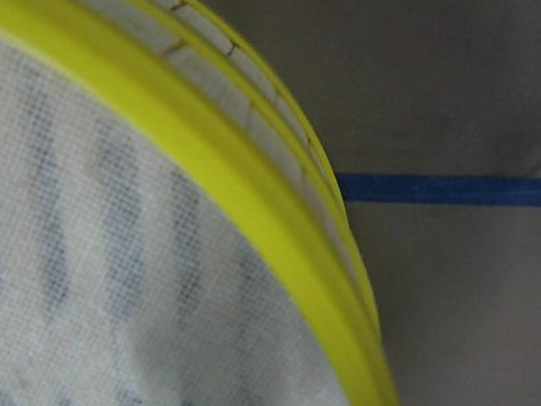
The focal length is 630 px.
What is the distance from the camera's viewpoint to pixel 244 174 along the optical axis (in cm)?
10.5

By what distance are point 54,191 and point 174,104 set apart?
0.037 m

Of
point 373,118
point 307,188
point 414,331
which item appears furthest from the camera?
point 414,331

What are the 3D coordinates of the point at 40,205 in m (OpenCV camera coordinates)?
(-0.045, 0.000, 0.126)

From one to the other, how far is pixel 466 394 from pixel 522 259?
0.190 feet

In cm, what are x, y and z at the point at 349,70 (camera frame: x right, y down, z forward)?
(2.5, -4.1, 19.9)

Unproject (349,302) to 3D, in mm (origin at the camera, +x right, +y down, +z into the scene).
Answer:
(14, 18, 112)

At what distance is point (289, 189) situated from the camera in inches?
4.33

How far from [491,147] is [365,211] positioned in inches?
1.81

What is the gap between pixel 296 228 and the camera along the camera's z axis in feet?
0.352

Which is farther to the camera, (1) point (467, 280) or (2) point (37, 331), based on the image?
(1) point (467, 280)

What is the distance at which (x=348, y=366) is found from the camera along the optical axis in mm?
112

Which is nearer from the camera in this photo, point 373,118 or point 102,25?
point 102,25

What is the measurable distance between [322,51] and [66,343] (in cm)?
11.5

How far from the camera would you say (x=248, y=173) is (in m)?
0.105

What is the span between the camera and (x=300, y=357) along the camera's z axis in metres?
0.132

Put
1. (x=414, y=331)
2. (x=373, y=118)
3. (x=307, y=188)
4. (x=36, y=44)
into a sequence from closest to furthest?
(x=36, y=44), (x=307, y=188), (x=373, y=118), (x=414, y=331)

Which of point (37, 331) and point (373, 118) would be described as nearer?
point (37, 331)

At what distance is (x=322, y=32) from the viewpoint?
0.641 feet

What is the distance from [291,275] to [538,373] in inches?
6.61

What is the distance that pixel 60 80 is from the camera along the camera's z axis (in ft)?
0.376

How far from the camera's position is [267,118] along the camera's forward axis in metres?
0.136

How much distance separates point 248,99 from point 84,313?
57 millimetres
